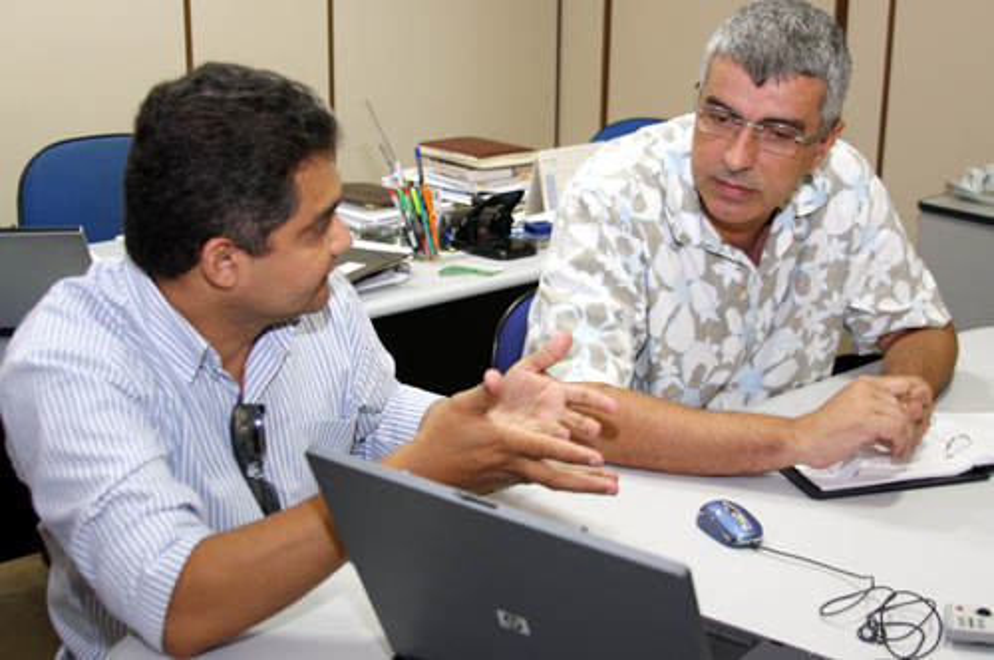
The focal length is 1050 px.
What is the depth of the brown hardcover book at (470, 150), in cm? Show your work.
Edge pixels: (417, 146), (533, 160)
True span parallel to the image plane ~ 34.9 cm
Apparent span = sqrt((533 - 417)**2 + (160 - 146)**2) = 117 px
Distance = focal length * true span / apparent span = 1050 * 34.9 / 117 = 313.2 cm
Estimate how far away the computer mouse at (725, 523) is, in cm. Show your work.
Edge pixels: (700, 507), (762, 543)
True span parallel to the image plane ~ 9.1 cm
Apparent span = sqrt((762 - 700)**2 + (543 - 507)**2) = 72 px
Distance = focal length * true span / apparent span = 1050 * 9.1 / 72 = 132.7 cm
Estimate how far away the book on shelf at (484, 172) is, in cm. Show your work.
Edge pixels: (424, 167), (530, 171)
True span parallel to the image plane ~ 31.4 cm
Apparent span = sqrt((530 - 424)**2 + (171 - 167)**2) = 106 px
Distance = focal length * true span / apparent span = 1050 * 31.4 / 106 = 311.0 cm
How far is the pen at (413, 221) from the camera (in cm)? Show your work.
Edge pixels: (411, 183), (426, 258)
True span parallel to the image plane ~ 19.8 cm
Apparent span = sqrt((426 - 411)**2 + (258 - 183)**2) = 76 px
Distance = focal length * true span / apparent span = 1050 * 19.8 / 76 = 273.6 cm
